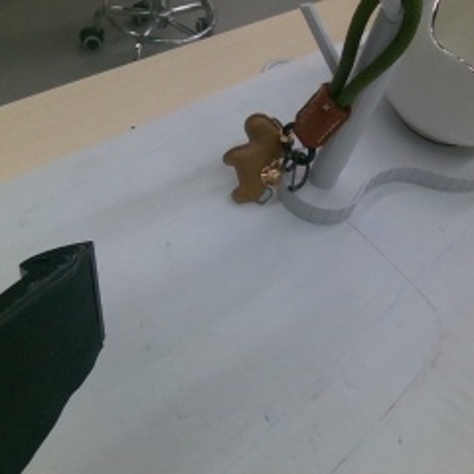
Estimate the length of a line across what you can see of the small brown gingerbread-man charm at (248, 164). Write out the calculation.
Real size ≈ 5.6 cm
Edge pixels: (233, 197), (271, 117)
Size in the image = √((271 - 233)² + (197 - 117)²) = 89 px
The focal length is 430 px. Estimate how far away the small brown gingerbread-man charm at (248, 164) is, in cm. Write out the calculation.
Distance from the camera = focal length · real size / size in the image = 430 · 5.6 / 89 = 27.1 cm
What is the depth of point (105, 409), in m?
0.202
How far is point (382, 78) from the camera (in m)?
0.217
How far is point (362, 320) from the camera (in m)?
0.255
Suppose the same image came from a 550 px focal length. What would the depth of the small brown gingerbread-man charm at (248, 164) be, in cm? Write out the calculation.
Distance from the camera = focal length · real size / size in the image = 550 · 5.6 / 89 = 34.6 cm
